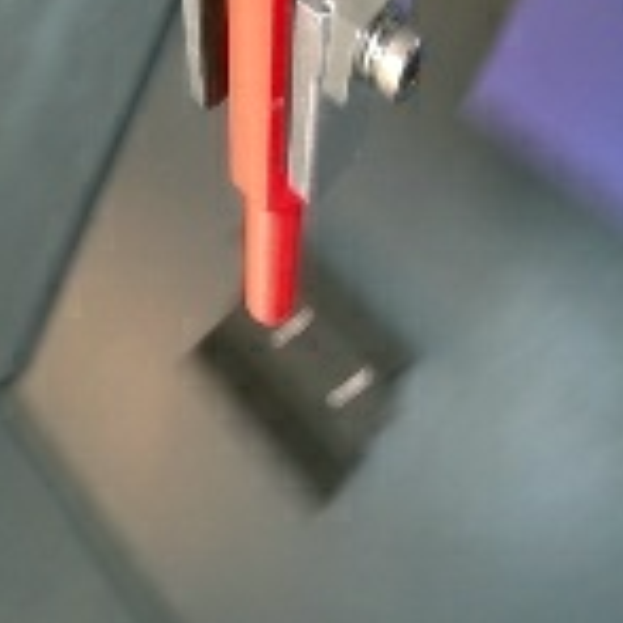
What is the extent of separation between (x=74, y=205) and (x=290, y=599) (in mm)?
282

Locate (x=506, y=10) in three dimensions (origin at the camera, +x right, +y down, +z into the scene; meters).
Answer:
(0.119, -0.139, 0.411)

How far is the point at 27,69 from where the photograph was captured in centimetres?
47.8

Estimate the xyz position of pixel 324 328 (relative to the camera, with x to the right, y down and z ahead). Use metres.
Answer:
(0.008, 0.008, 0.447)

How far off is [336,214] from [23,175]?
0.25 metres

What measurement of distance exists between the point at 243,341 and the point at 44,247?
0.622ft

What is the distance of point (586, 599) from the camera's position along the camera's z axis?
399 millimetres

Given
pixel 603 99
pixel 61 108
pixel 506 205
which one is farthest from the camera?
pixel 61 108

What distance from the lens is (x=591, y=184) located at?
349mm

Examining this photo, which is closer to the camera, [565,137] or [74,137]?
[565,137]

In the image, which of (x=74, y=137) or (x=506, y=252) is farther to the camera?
(x=74, y=137)

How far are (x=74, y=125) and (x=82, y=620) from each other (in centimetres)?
28.4

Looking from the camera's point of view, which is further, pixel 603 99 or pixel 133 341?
pixel 133 341

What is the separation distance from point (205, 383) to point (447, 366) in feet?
0.57

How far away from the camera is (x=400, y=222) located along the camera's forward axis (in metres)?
0.44

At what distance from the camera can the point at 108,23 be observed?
483 millimetres

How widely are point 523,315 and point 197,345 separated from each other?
8.25 inches

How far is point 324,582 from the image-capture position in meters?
0.46

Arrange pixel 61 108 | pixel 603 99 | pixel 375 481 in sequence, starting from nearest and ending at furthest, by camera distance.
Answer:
pixel 603 99
pixel 375 481
pixel 61 108

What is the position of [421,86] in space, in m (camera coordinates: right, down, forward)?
(0.070, -0.109, 0.430)

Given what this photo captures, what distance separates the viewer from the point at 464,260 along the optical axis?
0.42 metres

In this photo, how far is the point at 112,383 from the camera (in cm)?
52.0

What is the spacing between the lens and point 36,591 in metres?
0.49
